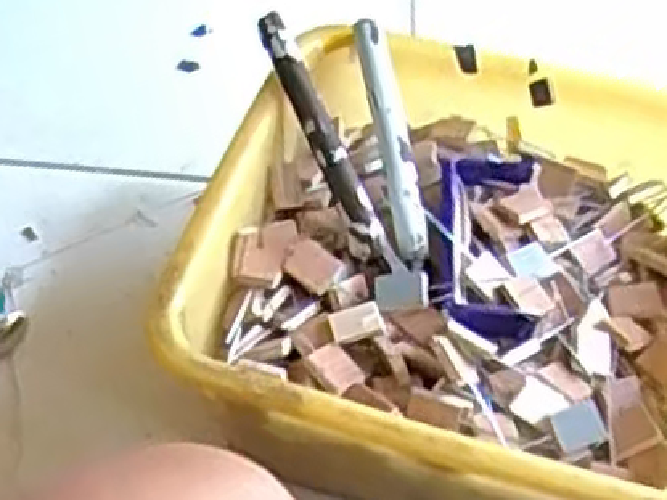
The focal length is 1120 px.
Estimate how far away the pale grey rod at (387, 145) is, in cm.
61.2
